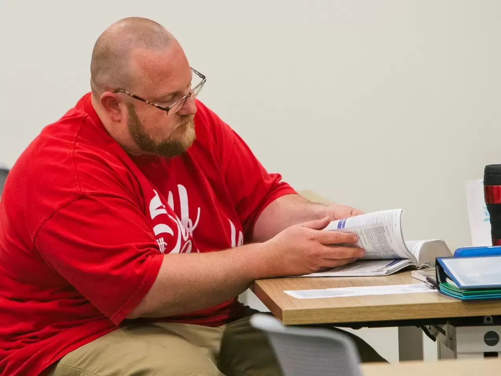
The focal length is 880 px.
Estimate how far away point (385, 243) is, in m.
1.478
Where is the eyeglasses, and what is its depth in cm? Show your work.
Position in the image: (175, 104)
Opposite edges: (114, 93), (201, 89)
Span in the image = sqrt((201 - 114)^2 + (93 - 89)^2) = 87 px
True span ≈ 16.2 cm
Depth = focal length * true span / span in the image = 880 * 16.2 / 87 = 163.9 cm
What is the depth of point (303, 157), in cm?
239.5
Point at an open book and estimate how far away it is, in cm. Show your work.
Position in the image: (383, 246)
Opposite edges: (303, 276), (448, 248)
Span in the image = sqrt((448 - 303)^2 + (276 - 248)^2) = 148 px
True span ≈ 25.0 cm
Depth = focal length * true span / span in the image = 880 * 25.0 / 148 = 148.6 cm
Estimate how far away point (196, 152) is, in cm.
175.9
